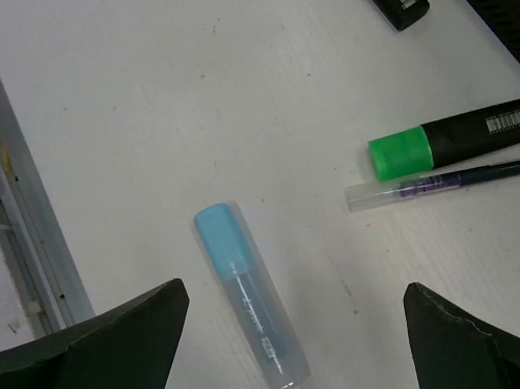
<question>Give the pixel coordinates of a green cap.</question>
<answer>(402, 154)</answer>
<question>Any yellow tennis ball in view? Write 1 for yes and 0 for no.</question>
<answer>0</answer>
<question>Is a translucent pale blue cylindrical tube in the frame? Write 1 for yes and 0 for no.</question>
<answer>1</answer>
